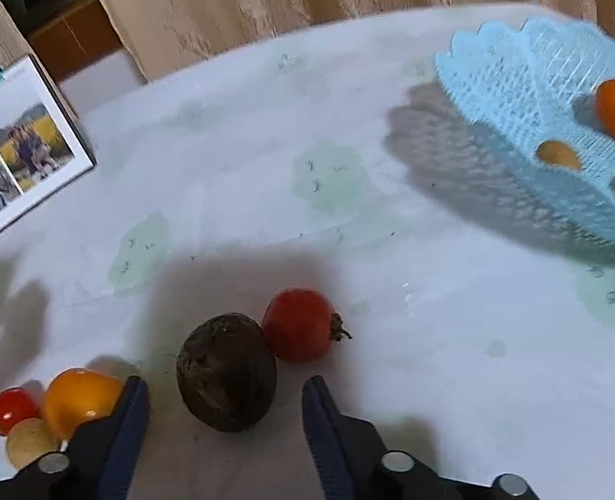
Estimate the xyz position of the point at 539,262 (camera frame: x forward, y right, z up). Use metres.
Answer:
(0.157, 0.104, -0.003)

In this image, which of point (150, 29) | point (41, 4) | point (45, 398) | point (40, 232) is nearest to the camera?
point (45, 398)

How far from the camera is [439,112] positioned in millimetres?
258

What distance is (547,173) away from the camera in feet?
0.395

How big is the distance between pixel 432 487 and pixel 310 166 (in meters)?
0.205

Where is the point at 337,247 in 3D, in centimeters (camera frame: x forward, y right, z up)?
(19.3, 1.4, 0.2)

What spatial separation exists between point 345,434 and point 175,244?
17.1 centimetres

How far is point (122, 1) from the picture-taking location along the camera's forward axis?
0.484m

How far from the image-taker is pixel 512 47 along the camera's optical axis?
224mm

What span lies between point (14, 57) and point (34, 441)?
0.667m

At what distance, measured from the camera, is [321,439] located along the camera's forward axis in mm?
96

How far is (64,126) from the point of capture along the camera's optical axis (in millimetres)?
330

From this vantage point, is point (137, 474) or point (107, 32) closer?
point (137, 474)

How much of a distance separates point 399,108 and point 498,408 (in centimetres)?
21.6

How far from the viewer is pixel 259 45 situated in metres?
0.401

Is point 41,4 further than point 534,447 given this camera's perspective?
Yes

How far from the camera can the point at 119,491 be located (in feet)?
0.235
